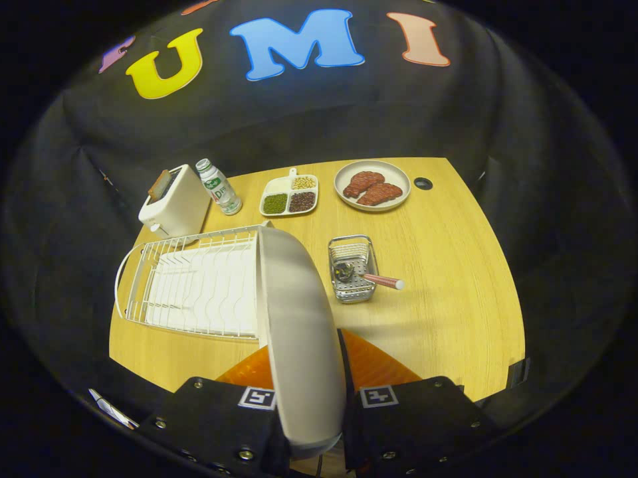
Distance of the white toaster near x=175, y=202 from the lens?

Approx. 18 in.

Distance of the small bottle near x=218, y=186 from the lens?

Approx. 19 in.

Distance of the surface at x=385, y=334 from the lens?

Approx. 13 in.

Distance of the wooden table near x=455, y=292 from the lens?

Approx. 14 in.

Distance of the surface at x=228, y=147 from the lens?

Approx. 25 in.

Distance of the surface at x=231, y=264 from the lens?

Approx. 18 in.

